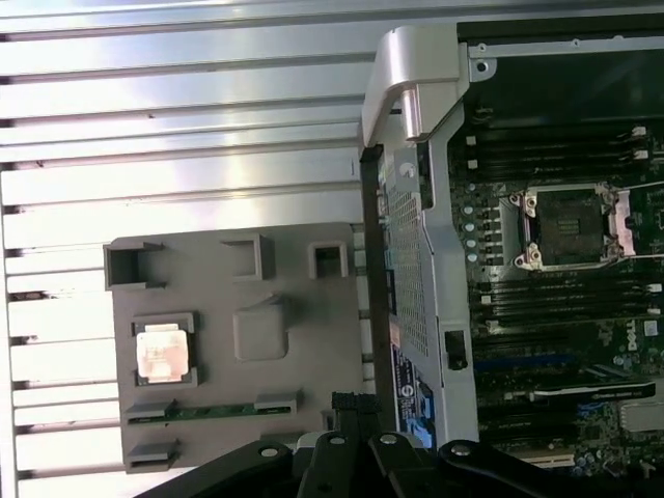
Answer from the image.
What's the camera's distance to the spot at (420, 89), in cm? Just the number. 21.2
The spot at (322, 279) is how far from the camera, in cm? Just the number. 36.8
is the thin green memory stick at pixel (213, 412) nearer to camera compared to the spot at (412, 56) no
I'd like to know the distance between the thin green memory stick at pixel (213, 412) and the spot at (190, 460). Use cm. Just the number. 5.4
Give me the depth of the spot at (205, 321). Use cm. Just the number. 36.5
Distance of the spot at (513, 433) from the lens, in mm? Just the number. 353
